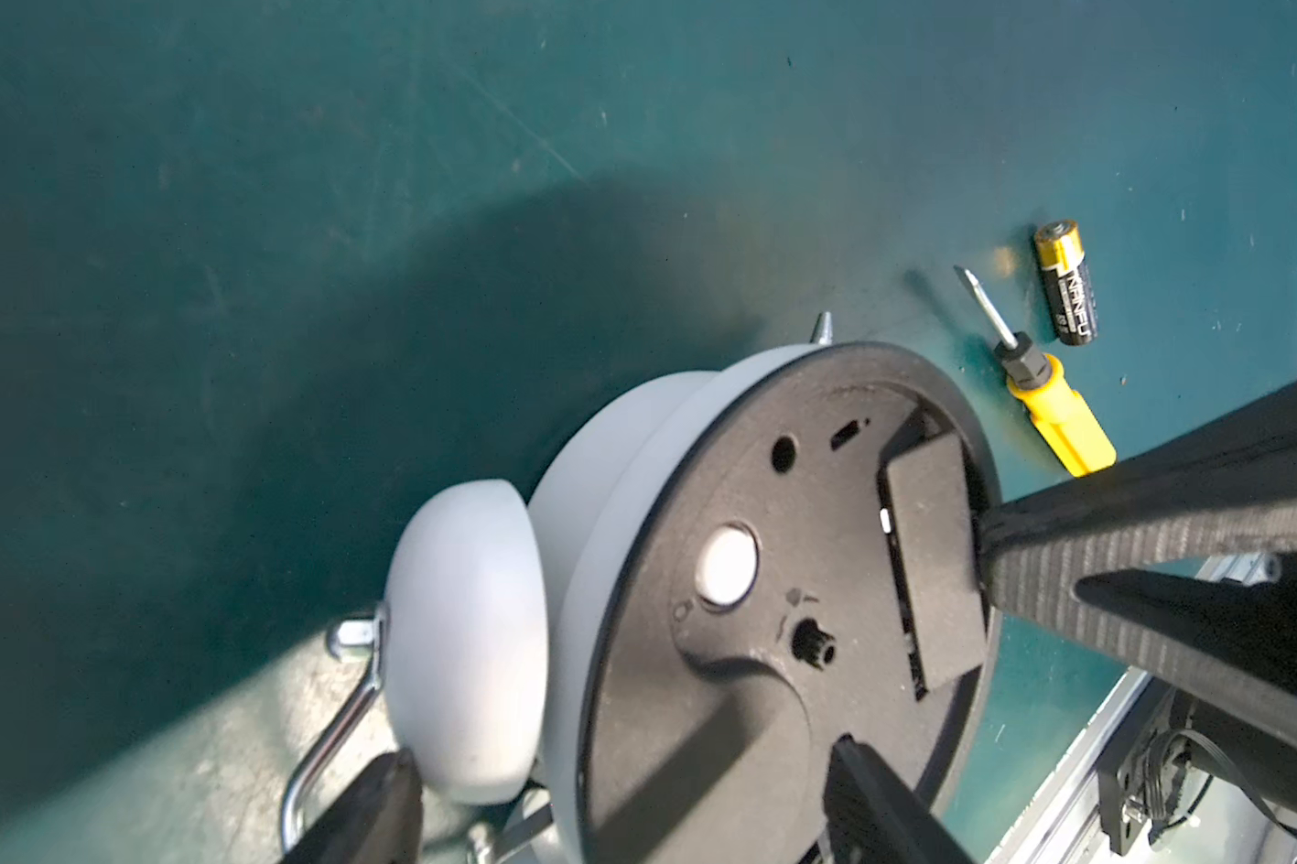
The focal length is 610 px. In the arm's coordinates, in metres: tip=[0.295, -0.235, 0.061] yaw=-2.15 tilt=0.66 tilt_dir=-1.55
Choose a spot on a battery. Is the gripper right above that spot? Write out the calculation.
Battery: pixel (1066, 283)
Where the gripper would land: (632, 750)
Offset right in the picture ≈ 0.222 m
Offset up in the picture ≈ 0.075 m
Picture right, in the arm's axes = (cos(yaw), sin(yaw)) = (cos(-2.15), sin(-2.15)) = (-0.547, -0.837)
Picture up, in the arm's axes = (-sin(yaw), cos(yaw)) = (0.837, -0.547)
Move = offset right × picture right + offset up × picture up = 0.222 × (-0.547, -0.837) + 0.075 × (0.837, -0.547) = (-0.059, -0.227) m
Target = tip + move = (0.295, -0.235) + (-0.059, -0.227) = (0.236, -0.462) m
Distance to move = √((-0.059)² + (-0.227)²) = 0.235 m
Lined up (within 0.02 m)? 0.235 ≥ 0.02, so no
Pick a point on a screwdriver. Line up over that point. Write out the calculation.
Screwdriver: pixel (1060, 413)
Where the gripper would land: (632, 750)
Offset right in the picture ≈ 0.219 m
Offset up in the picture ≈ 0.029 m
Picture right, in the arm's axes = (cos(yaw), sin(yaw)) = (cos(-2.15), sin(-2.15)) = (-0.547, -0.837)
Picture up, in the arm's axes = (-sin(yaw), cos(yaw)) = (0.837, -0.547)
Move = offset right × picture right + offset up × picture up = 0.219 × (-0.547, -0.837) + 0.029 × (0.837, -0.547) = (-0.096, -0.199) m
Target = tip + move = (0.295, -0.235) + (-0.096, -0.199) = (0.199, -0.434) m
Distance to move = √((-0.096)² + (-0.199)²) = 0.221 m
Lined up to begin with (within 0.02 m)? 0.221 ≥ 0.02, so no
